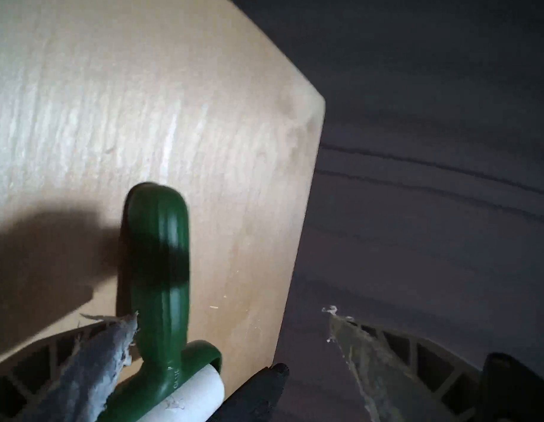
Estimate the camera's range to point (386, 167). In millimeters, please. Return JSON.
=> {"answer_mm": 973}
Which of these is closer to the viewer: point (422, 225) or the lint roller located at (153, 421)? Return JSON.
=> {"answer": "lint roller located at (153, 421)"}
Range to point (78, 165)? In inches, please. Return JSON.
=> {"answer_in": 4.2}
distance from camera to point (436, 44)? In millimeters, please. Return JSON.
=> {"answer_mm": 873}
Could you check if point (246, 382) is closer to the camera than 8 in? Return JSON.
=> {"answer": false}
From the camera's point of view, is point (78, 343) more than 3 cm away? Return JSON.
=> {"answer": true}
